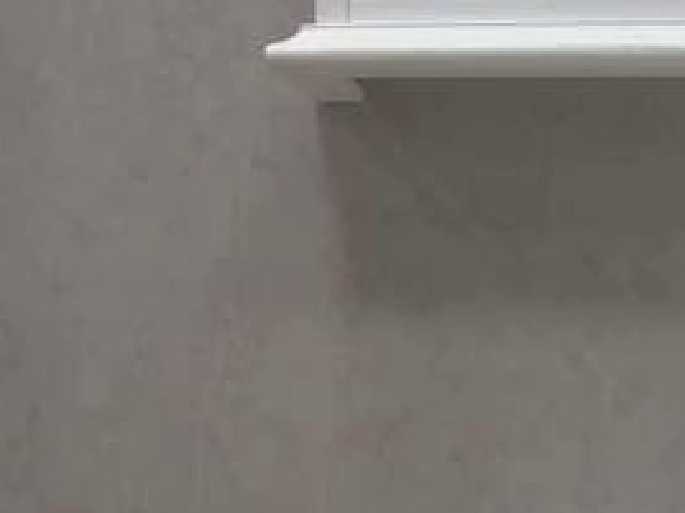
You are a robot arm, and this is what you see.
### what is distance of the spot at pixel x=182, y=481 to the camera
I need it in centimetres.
Maybe 66.6 centimetres.

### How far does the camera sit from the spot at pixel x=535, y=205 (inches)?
Around 24.6 inches.

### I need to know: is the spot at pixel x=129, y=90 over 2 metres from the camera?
no

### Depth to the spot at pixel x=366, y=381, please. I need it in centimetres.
Close to 64.3 centimetres.

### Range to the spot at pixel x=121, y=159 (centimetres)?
67.1 centimetres, roughly.

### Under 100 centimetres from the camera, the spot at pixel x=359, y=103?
yes

